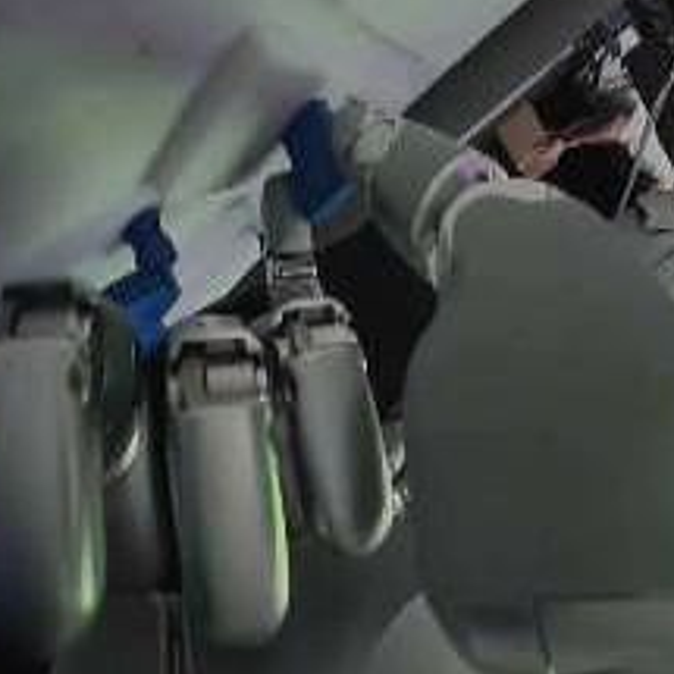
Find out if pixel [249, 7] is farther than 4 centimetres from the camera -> yes
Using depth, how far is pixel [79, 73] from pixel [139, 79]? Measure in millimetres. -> 15 millimetres
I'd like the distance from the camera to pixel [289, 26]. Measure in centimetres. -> 9 centimetres
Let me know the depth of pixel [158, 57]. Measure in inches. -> 3 inches
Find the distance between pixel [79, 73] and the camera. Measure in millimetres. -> 64 millimetres
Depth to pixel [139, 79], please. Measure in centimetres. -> 8 centimetres
